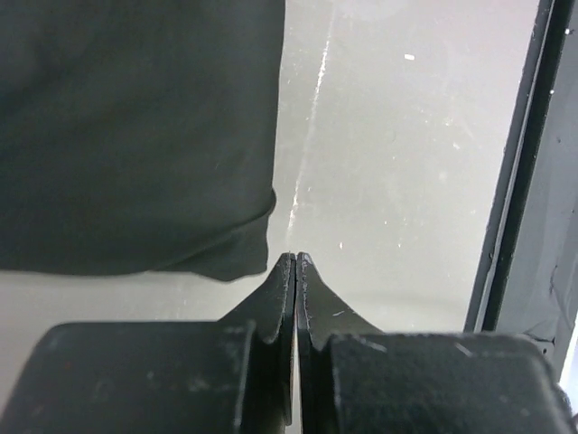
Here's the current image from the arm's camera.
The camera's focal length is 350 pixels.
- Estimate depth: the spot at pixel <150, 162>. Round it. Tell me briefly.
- About 17 centimeters from the camera.
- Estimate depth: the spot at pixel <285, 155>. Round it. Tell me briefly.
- About 22 centimeters from the camera.
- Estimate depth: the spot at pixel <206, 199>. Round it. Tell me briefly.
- About 18 centimeters from the camera.
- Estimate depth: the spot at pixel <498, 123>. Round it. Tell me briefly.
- About 30 centimeters from the camera.
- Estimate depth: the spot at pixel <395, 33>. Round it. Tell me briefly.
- About 24 centimeters from the camera.
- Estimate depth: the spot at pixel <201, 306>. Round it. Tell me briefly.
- About 21 centimeters from the camera.
